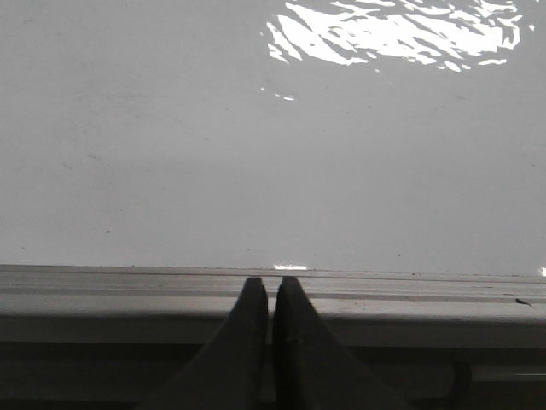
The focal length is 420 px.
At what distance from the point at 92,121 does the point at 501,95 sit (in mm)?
172

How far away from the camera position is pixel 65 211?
0.167 metres

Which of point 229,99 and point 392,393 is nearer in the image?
point 392,393

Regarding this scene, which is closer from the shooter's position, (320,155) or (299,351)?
(299,351)

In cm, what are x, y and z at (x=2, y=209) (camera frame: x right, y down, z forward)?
(-10.5, 0.8, 16.5)

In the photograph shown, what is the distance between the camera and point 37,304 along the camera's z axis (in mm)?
134

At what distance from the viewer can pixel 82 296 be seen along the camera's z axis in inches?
5.48

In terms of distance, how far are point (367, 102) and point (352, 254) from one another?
0.213ft

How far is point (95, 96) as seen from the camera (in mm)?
173

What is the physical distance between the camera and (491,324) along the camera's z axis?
5.86 inches

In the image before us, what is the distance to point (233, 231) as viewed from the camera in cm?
17.0

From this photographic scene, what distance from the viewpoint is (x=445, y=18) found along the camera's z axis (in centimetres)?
19.0

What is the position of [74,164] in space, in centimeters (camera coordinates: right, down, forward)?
(-7.9, -0.9, 16.9)

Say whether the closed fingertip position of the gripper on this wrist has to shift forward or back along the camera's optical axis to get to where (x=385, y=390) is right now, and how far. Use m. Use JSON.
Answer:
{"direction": "back", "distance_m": 0.049}

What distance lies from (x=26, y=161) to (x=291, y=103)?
10.8 centimetres

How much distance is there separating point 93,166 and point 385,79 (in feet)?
0.415

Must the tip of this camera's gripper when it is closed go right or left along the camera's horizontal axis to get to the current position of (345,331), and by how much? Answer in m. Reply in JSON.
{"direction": "right", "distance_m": 0.025}

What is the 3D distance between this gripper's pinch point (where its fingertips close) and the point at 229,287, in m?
0.041

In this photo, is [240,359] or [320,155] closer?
[240,359]

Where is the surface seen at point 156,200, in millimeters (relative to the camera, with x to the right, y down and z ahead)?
(-47, 5, 170)

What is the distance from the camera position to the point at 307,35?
7.24 inches

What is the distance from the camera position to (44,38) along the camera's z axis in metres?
0.174

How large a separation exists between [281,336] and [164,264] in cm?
8.4

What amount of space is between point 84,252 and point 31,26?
9.5 centimetres

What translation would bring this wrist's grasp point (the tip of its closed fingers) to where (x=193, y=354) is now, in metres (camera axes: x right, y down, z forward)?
(-0.028, 0.025, 0.032)
